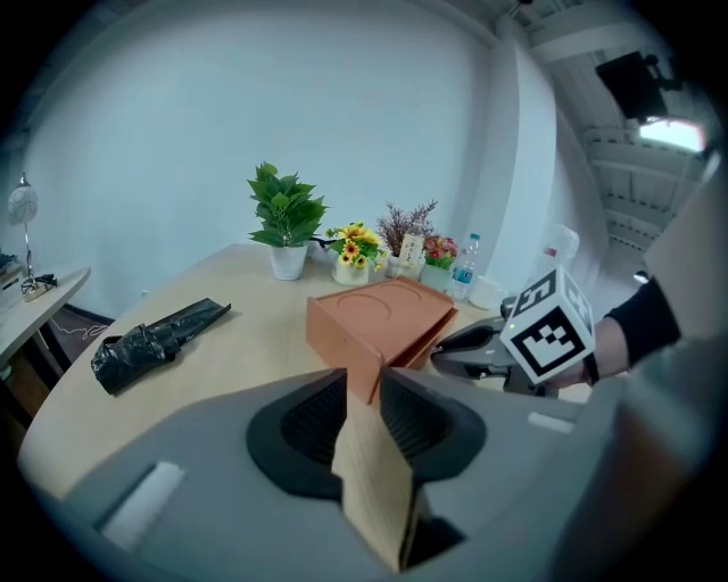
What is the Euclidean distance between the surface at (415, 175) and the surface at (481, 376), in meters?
about 0.967 meters
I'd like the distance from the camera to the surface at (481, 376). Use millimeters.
about 173 millimeters
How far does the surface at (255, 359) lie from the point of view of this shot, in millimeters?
about 210 millimeters
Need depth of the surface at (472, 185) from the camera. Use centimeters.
about 88.9 centimeters
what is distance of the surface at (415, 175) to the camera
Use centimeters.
about 80.3 centimeters
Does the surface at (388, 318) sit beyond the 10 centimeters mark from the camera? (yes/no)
yes
